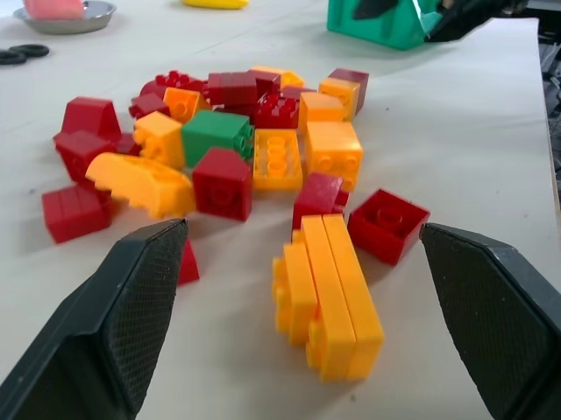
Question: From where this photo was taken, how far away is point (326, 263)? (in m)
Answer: 0.146 m

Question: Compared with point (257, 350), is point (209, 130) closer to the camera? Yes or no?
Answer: no

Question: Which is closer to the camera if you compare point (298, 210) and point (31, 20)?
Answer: point (298, 210)

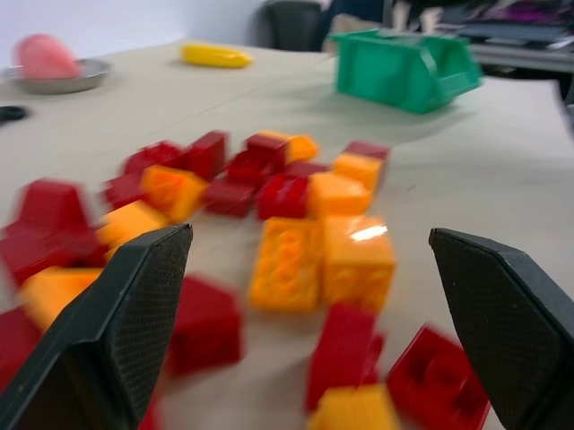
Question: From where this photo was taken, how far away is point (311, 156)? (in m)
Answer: 0.309 m

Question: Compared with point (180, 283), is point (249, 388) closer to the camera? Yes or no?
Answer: no

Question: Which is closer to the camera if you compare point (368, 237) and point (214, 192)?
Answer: point (368, 237)

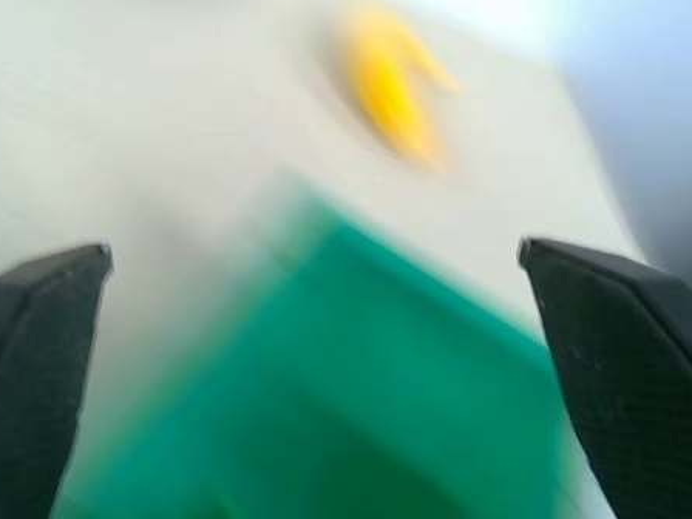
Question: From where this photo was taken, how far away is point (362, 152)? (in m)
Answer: 0.391 m

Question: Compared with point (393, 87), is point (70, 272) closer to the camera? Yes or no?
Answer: yes

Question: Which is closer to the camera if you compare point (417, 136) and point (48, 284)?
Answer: point (48, 284)

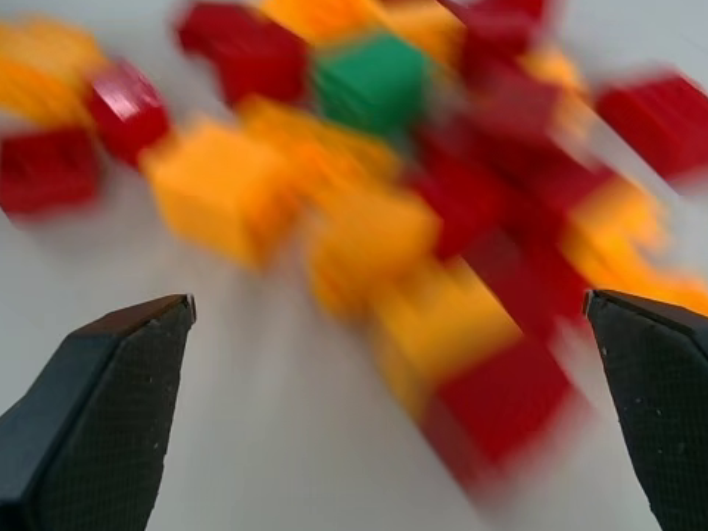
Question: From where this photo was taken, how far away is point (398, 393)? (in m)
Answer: 0.170 m

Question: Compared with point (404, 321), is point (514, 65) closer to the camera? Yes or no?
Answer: no

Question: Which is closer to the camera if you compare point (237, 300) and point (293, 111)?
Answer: point (237, 300)

